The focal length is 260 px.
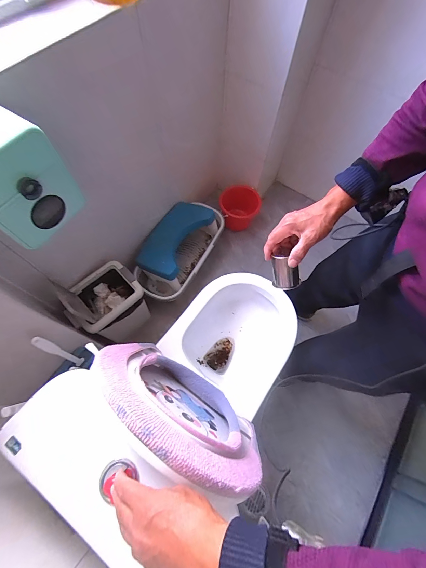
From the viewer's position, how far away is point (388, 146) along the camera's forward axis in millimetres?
396

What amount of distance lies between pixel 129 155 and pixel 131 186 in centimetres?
16.3

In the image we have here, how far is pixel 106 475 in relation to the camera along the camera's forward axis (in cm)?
38.0

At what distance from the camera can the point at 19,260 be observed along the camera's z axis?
0.729 meters

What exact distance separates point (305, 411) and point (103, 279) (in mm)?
1029

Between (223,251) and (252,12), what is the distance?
101.0 cm

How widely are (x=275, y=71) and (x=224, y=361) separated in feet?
4.838

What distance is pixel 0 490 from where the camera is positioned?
418 millimetres

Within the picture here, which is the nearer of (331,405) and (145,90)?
(145,90)

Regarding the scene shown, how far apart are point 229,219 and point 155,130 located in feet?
1.683

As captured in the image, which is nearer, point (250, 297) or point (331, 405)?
point (250, 297)

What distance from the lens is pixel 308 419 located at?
44.17 inches

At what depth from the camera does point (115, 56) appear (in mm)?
648

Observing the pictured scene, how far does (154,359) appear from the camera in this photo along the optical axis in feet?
1.913

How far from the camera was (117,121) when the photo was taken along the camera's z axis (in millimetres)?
851

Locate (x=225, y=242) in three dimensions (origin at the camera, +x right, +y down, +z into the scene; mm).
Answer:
(69, -225, 1383)

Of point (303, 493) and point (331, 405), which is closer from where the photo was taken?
point (303, 493)

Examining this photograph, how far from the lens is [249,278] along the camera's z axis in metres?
0.906

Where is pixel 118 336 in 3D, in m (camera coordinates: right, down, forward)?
(-0.423, 0.233, 1.151)

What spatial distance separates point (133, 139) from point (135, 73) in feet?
0.791

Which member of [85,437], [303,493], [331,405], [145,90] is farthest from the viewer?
[331,405]

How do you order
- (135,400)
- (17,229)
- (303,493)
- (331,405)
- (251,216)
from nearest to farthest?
1. (135,400)
2. (17,229)
3. (303,493)
4. (331,405)
5. (251,216)

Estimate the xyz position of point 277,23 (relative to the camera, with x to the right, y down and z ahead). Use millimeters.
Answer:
(310, -1252, 1237)
